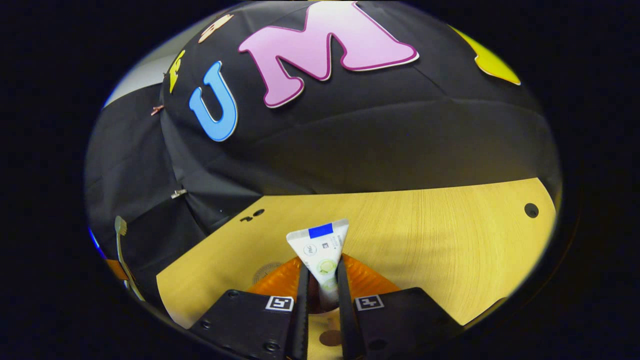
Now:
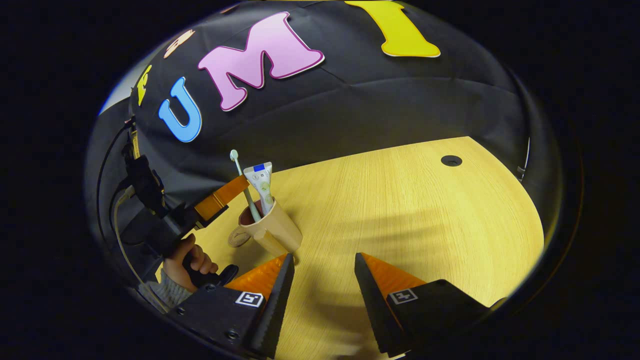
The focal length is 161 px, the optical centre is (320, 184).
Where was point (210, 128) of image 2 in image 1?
[248, 127]
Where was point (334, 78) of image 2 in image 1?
[432, 85]
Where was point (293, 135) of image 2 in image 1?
[361, 154]
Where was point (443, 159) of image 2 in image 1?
[525, 208]
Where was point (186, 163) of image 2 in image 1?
[215, 164]
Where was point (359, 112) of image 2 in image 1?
[454, 136]
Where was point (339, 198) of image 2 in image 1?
[424, 259]
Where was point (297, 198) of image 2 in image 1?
[361, 246]
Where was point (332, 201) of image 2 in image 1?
[414, 262]
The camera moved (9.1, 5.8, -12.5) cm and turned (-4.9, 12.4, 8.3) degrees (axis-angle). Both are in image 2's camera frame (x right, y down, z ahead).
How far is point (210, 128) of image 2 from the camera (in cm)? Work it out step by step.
Same point in image 1: (248, 127)
Lens distortion: too large to triangulate
Depth ≈ 49.5 cm
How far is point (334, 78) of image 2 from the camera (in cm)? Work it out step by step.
Same point in image 1: (432, 85)
Lens distortion: too large to triangulate
Depth ≈ 32.2 cm
